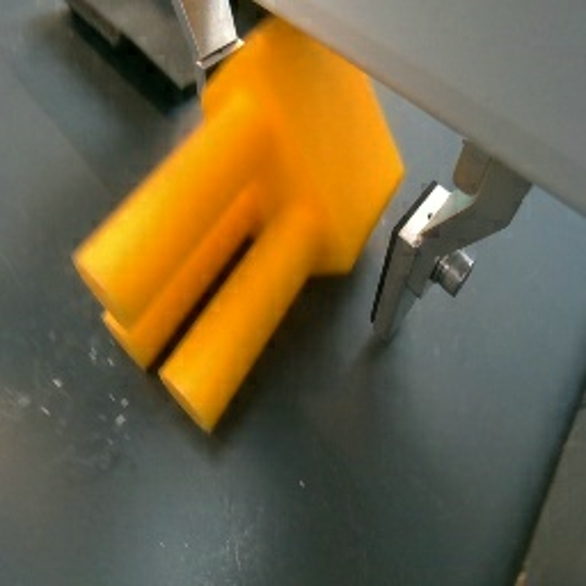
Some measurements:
Find which of point (x=284, y=49) and point (x=344, y=312) lies farther from the camera. point (x=344, y=312)
Judge whether point (x=449, y=488) lies more than 200mm away from the camera. no
Depth estimate for point (x=163, y=397), please. about 120mm
